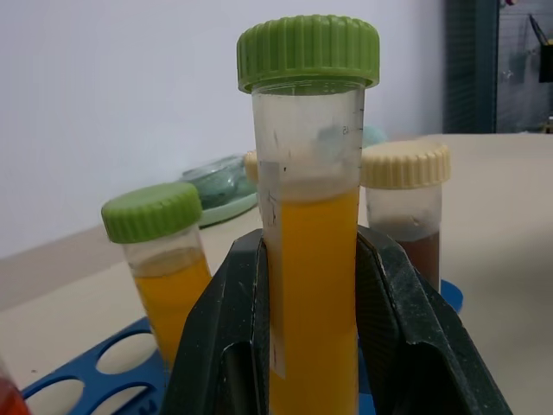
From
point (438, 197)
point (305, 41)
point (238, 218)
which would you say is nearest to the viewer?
point (305, 41)

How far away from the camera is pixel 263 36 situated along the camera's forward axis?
0.070 metres

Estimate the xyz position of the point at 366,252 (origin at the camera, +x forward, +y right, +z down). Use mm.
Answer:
(78, 20, 10)

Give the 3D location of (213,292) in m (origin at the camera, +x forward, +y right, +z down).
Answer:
(0.068, -0.013, 0.017)

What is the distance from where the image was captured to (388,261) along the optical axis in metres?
0.073

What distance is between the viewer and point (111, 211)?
4.39 inches

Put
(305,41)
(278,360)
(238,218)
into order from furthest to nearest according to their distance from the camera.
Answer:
(238,218)
(278,360)
(305,41)

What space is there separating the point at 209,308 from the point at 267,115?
0.043 metres

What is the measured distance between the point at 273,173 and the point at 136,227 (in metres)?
0.059

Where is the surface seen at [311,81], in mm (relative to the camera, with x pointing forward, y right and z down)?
(70, 7, -26)

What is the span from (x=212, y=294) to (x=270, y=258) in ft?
0.067

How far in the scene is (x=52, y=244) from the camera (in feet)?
1.609

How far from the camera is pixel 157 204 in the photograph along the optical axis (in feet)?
0.378

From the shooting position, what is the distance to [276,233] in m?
0.081

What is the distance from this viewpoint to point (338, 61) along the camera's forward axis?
6.8 centimetres

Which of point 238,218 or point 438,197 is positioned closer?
point 438,197

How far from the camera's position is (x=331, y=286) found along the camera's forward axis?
80mm

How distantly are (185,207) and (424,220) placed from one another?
8.7 cm

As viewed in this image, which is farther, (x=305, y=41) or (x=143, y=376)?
(x=143, y=376)

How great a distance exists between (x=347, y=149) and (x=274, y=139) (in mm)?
17

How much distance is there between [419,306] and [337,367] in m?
0.036

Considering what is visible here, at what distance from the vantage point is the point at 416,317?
60mm

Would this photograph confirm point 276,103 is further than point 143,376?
No
